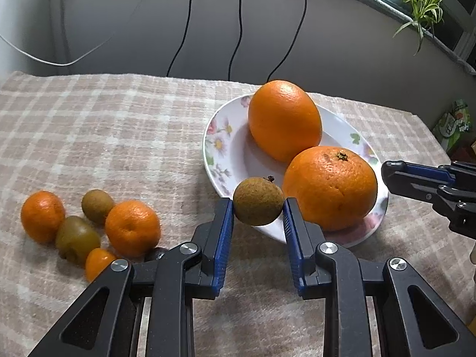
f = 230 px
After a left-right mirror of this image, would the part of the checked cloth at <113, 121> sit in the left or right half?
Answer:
right
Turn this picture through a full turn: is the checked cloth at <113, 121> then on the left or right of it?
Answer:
left
